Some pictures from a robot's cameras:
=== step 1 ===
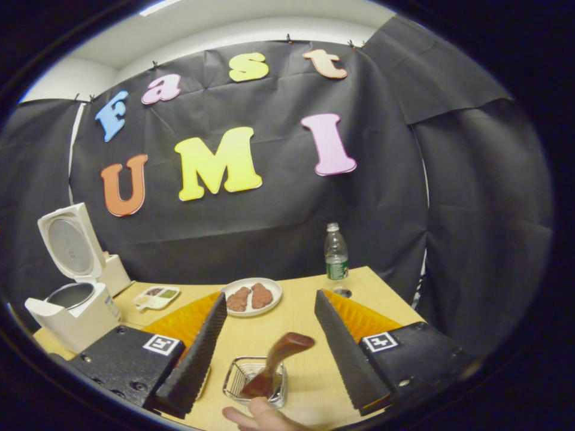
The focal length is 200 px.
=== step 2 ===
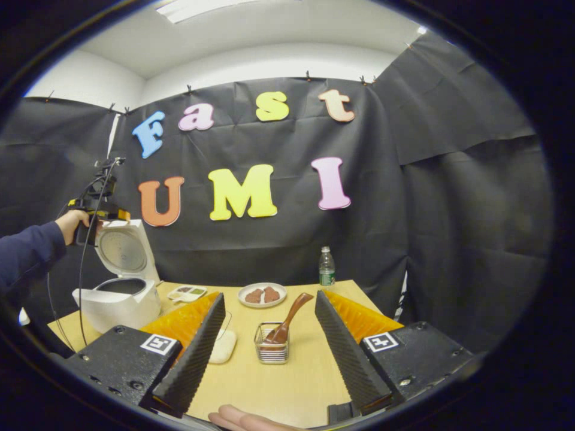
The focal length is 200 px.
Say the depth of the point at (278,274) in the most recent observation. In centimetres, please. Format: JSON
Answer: {"answer_cm": 92.9}
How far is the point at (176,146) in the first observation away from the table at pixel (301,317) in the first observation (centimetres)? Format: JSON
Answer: {"answer_cm": 86.1}
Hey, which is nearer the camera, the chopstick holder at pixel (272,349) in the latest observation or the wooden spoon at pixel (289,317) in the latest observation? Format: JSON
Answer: {"answer": "chopstick holder"}
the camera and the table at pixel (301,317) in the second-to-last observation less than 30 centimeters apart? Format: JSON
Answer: {"answer": false}
